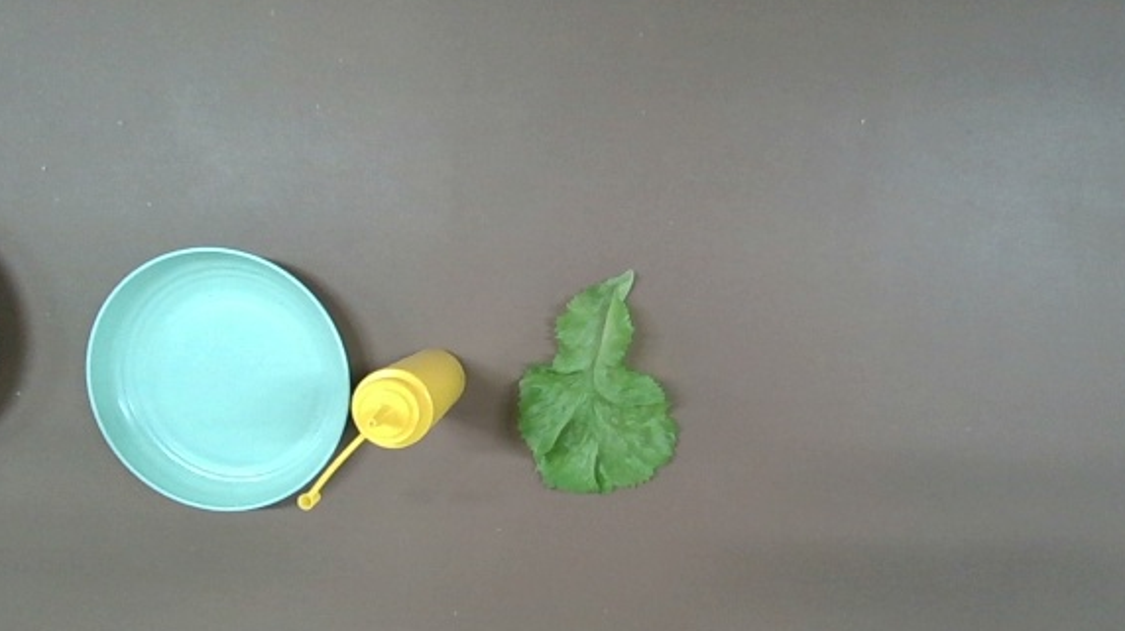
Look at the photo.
Moving the mint green plate near (219,378) over to the yellow squeeze bottle near (406,401) requires a horizontal shift in the frame to the right.
Horizontally in the image, the green lettuce leaf near (596,409) is, relative to the yellow squeeze bottle near (406,401), to the right.
